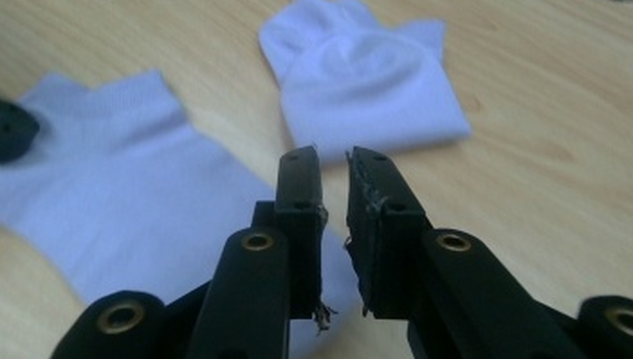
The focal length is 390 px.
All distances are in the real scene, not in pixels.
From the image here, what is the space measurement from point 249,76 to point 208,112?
31mm

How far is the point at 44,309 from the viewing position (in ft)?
0.469

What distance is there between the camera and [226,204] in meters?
0.166

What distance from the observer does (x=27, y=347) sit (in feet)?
0.450

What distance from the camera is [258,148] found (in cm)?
18.4

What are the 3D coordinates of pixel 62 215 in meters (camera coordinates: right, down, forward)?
(-0.105, 0.015, 0.156)

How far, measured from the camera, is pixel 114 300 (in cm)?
5.9

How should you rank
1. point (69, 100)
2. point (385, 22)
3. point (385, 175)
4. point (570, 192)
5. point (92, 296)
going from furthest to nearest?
1. point (385, 22)
2. point (570, 192)
3. point (69, 100)
4. point (92, 296)
5. point (385, 175)

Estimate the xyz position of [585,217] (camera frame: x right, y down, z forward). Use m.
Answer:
(0.124, 0.017, 0.189)

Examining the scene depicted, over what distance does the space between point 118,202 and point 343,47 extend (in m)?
0.132

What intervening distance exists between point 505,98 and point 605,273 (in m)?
0.096

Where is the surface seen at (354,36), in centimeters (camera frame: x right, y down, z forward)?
(2.0, -7.5, 20.5)

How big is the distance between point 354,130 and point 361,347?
0.293 ft

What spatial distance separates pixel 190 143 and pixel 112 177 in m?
0.036

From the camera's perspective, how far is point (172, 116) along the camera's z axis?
17.6 cm

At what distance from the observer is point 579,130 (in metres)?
0.212

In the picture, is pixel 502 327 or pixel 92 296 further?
pixel 92 296

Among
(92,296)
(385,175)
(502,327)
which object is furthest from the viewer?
(92,296)

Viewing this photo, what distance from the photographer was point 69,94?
0.575 feet

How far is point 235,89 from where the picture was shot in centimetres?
19.8

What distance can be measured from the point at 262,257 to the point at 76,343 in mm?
29

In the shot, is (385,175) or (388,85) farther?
(388,85)

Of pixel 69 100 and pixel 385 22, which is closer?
pixel 69 100
